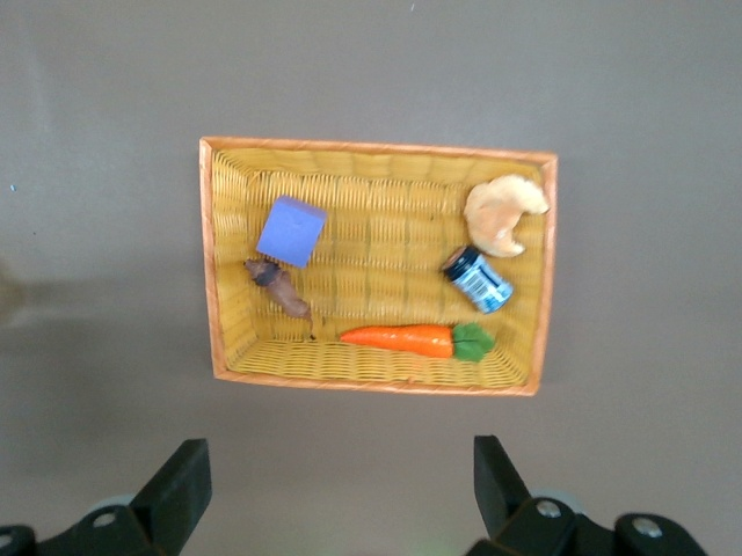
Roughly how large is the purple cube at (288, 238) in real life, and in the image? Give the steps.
Physical span ≈ 6.8 cm
Opposite edges: (280, 259), (302, 203)
Apparent span = sqrt((302 - 280)^2 + (259 - 203)^2) = 60 px
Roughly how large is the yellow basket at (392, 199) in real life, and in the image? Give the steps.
Physical span ≈ 39.3 cm
Opposite edges: (205, 259), (551, 275)
Apparent span = sqrt((551 - 205)^2 + (275 - 259)^2) = 346 px
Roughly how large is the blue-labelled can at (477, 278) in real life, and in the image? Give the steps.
Physical span ≈ 8.6 cm
Opposite edges: (453, 253), (503, 305)
Apparent span = sqrt((503 - 453)^2 + (305 - 253)^2) = 72 px
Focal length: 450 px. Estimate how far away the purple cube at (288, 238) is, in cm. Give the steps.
Depth = focal length * physical span / apparent span = 450 * 6.8 / 60 = 51.0 cm
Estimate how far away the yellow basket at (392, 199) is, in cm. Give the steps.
Depth = focal length * physical span / apparent span = 450 * 39.3 / 346 = 51.1 cm
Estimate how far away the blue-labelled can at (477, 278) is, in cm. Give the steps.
Depth = focal length * physical span / apparent span = 450 * 8.6 / 72 = 53.8 cm
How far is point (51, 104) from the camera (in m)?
0.542
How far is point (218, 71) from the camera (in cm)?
53.1
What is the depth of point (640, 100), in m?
0.529
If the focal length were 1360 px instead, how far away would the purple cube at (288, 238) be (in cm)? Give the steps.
Depth = focal length * physical span / apparent span = 1360 * 6.8 / 60 = 154.1 cm
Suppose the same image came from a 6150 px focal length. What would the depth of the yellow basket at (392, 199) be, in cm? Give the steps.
Depth = focal length * physical span / apparent span = 6150 * 39.3 / 346 = 698.5 cm
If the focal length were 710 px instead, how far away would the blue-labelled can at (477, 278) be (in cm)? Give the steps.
Depth = focal length * physical span / apparent span = 710 * 8.6 / 72 = 84.8 cm
